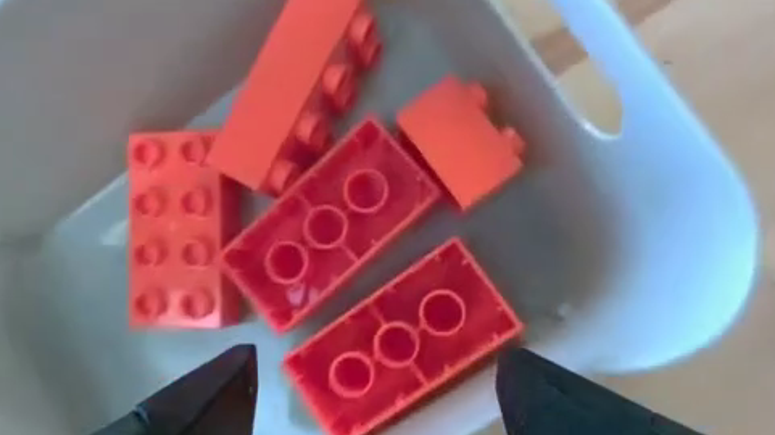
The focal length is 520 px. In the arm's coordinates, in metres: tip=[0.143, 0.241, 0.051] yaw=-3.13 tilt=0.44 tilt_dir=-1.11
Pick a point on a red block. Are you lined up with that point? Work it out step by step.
Red block: pixel (437, 319)
Spot straight below the gripper: (404, 355)
Error right in the image ~ 0.009 m
Error up in the image ~ 0.010 m
Image right, in the arm's axes = (cos(yaw), sin(yaw)) = (cos(-3.13), sin(-3.13)) = (-1.000, -0.012)
Image up, in the arm's axes = (-sin(yaw), cos(yaw)) = (0.012, -1.000)
Move = error right * image right + error up * image up = 0.009 * (-1.000, -0.012) + 0.010 * (0.012, -1.000) = (-0.009, -0.010) m
New position = tip + move = (0.143, 0.241) + (-0.009, -0.010) = (0.134, 0.231) m
Distance to move = sqrt((-0.009)**2 + (-0.010)**2) = 0.013 m
Lined up (within 0.02 m)? 0.013 < 0.02, so yes
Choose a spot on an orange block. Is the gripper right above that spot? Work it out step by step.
Orange block: pixel (182, 213)
Spot straight below the gripper: (404, 355)
Error right in the image ~ -0.070 m
Error up in the image ~ 0.044 m
Image right, in the arm's axes = (cos(yaw), sin(yaw)) = (cos(-3.13), sin(-3.13)) = (-1.000, -0.012)
Image up, in the arm's axes = (-sin(yaw), cos(yaw)) = (0.012, -1.000)
Move = error right * image right + error up * image up = -0.070 * (-1.000, -0.012) + 0.044 * (0.012, -1.000) = (0.071, -0.043) m
New position = tip + move = (0.143, 0.241) + (0.071, -0.043) = (0.214, 0.198) m
Distance to move = sqrt(0.071**2 + (-0.043)**2) = 0.083 m
Lined up (within 0.02 m)? 0.083 >= 0.02, so no
